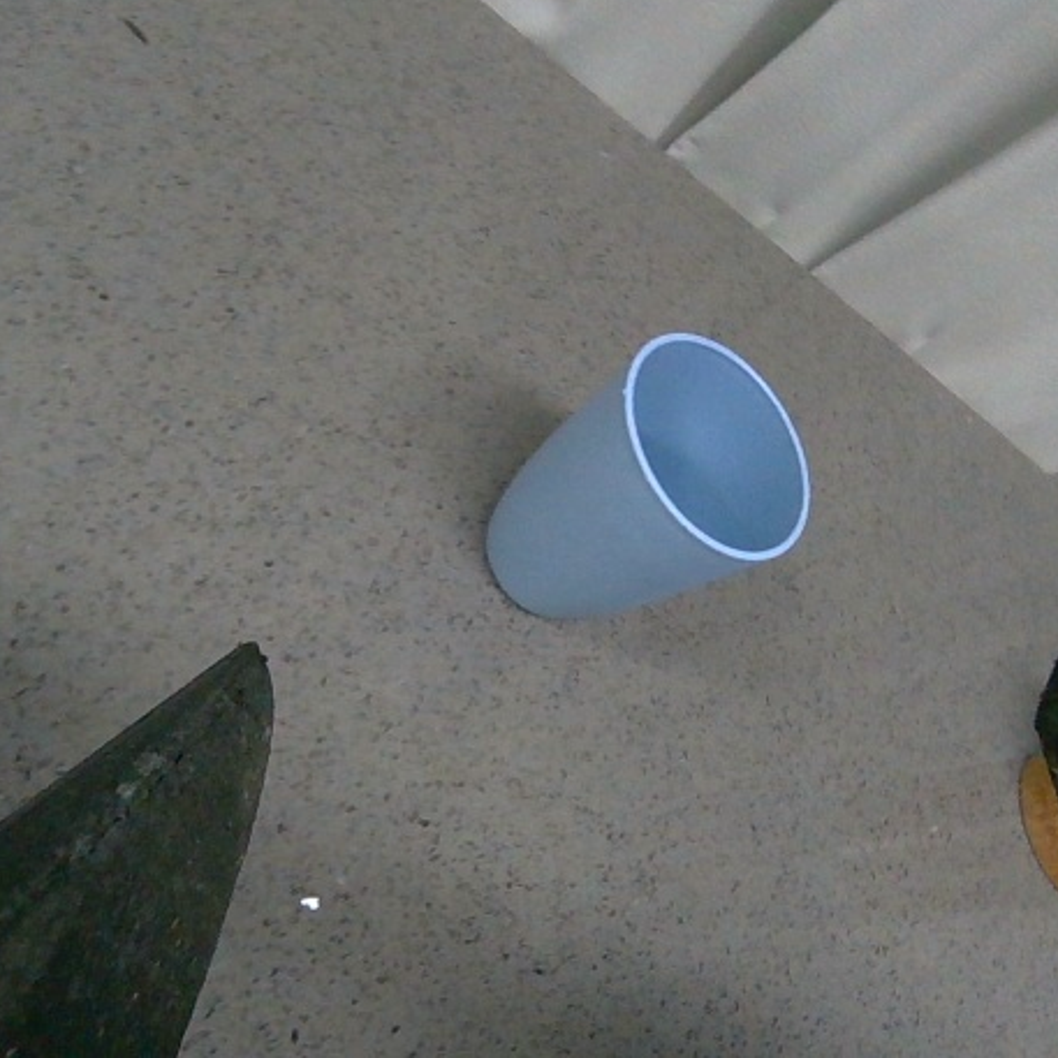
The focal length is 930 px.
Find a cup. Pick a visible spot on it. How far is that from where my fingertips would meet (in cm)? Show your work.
Where the fingertips would meet: at (659, 684), depth ≈ 10.2 cm
Cup: at (610, 515), depth ≈ 28.1 cm
Forward = object depth − fingertip depth = 28.1 − 10.2 = 17.9 cm
Right of the fingertips ≈ 0.3 cm
Down from the fingertips ≈ -1.9 cm
Distance = √(forward² + right² + down²) = √(17.9² + 0.3² + (-1.9)²) = 18.0 cm
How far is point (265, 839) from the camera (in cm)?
26.3
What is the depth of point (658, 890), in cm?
33.8
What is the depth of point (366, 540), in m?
0.323
